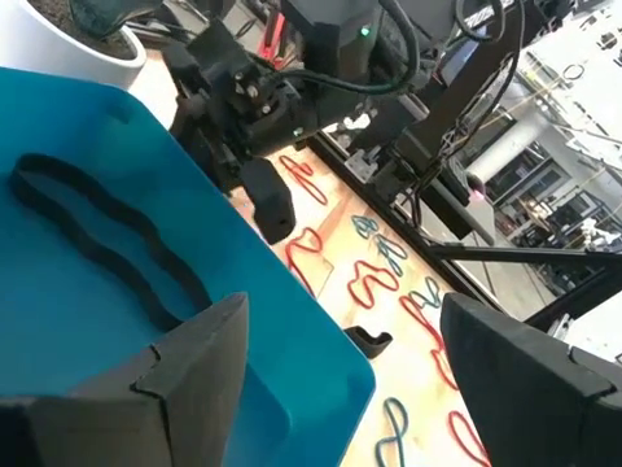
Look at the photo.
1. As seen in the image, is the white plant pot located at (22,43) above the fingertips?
yes
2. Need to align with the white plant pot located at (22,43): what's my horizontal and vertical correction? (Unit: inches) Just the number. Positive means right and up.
[-6.7, +3.1]
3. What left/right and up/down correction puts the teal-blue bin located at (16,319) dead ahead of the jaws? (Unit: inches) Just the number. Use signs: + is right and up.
[-6.0, -2.0]
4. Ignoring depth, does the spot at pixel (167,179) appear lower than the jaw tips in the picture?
no
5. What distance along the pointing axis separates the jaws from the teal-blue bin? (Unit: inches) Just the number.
3.2
